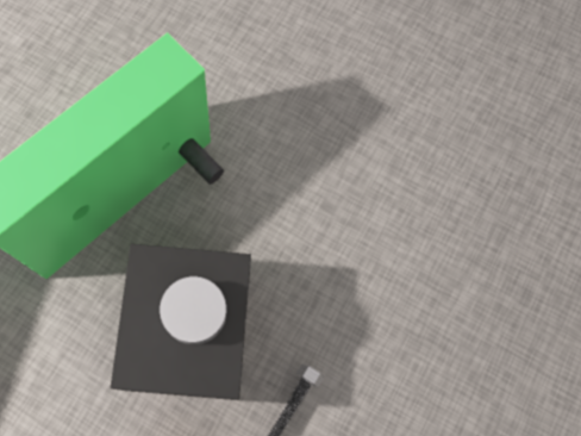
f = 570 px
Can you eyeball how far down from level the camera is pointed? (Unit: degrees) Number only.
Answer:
71
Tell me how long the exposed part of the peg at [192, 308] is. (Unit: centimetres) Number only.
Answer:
1.2
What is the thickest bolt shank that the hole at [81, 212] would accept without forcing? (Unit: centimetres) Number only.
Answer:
1.1
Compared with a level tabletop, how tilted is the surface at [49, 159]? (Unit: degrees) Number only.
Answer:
0
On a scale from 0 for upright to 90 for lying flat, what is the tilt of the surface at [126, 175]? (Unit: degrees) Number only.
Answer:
0
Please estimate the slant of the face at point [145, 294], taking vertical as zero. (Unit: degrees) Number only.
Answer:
90
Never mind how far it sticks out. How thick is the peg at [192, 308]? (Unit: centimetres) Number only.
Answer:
3.1
